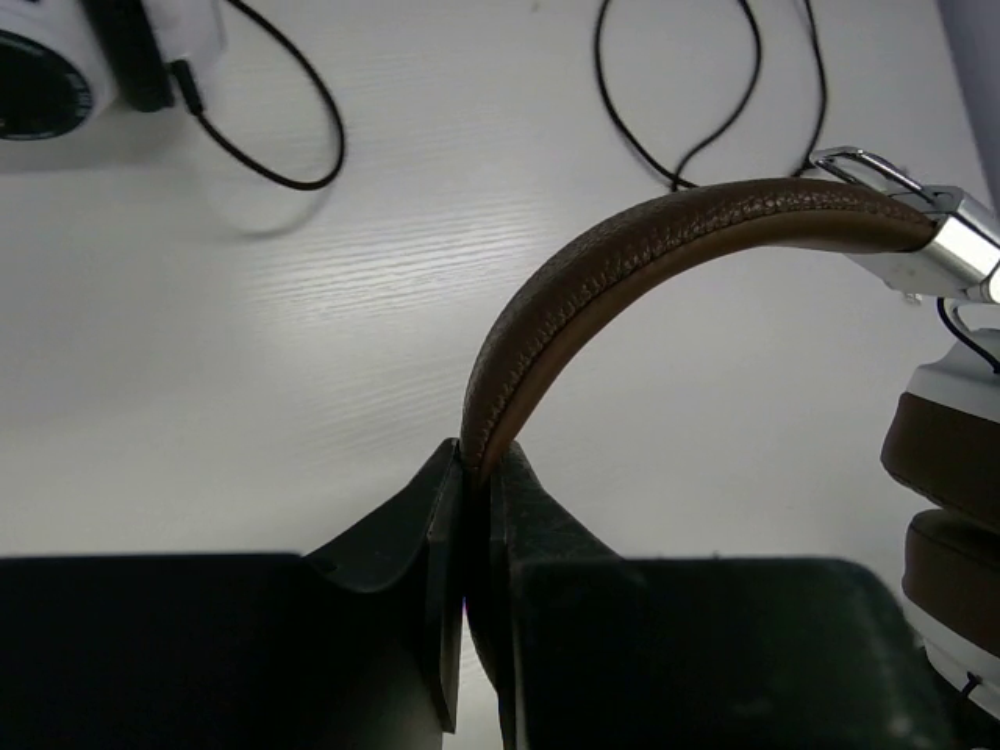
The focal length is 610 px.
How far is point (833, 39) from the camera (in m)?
0.529
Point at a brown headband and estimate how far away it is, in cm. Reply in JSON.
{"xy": [667, 235], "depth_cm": 11.2}
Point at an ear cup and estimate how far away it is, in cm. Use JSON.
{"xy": [939, 452], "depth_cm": 15.3}
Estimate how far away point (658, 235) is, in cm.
11.2
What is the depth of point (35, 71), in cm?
24.6
